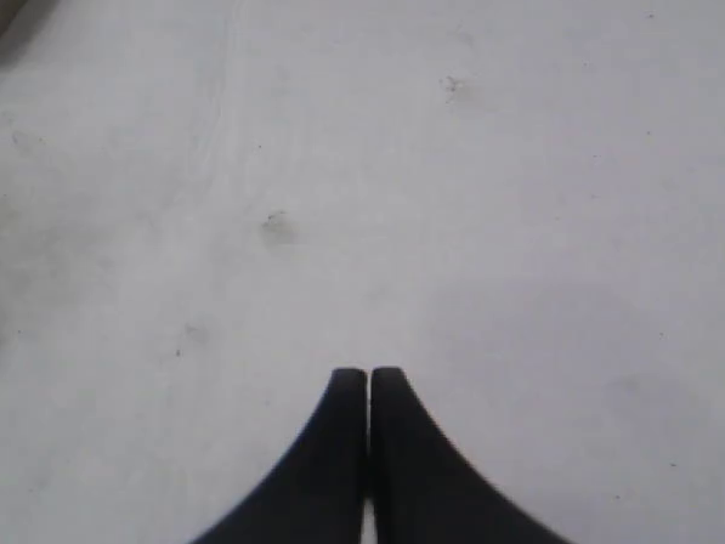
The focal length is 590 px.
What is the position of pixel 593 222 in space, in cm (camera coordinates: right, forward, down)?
(11.1, 28.5, -2.4)

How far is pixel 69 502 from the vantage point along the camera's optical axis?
0.659 ft

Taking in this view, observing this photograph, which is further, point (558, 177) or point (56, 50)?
point (56, 50)

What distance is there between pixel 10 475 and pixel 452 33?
34.3cm

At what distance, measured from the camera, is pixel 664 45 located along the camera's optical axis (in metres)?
0.389

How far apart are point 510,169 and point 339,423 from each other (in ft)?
0.793

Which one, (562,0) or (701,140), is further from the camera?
(562,0)

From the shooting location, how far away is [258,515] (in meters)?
0.070

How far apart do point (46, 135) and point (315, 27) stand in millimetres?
179

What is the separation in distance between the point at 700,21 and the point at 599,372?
1.027 feet

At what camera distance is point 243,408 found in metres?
0.222

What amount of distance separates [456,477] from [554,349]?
0.571ft

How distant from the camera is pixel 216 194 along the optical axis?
0.952 ft

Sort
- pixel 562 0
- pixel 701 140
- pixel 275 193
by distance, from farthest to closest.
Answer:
1. pixel 562 0
2. pixel 701 140
3. pixel 275 193

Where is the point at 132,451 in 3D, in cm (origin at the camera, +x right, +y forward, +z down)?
(-7.9, 21.2, 6.2)

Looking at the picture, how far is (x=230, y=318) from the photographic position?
0.806ft

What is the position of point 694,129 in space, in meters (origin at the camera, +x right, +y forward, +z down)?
(0.187, 0.333, -0.080)

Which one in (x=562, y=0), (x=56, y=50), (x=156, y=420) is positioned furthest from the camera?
(x=562, y=0)

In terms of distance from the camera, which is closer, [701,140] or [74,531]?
[74,531]

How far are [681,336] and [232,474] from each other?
0.603 ft

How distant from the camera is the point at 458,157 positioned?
313 millimetres

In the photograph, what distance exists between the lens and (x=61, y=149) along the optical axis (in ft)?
1.007

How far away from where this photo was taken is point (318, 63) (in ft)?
1.194
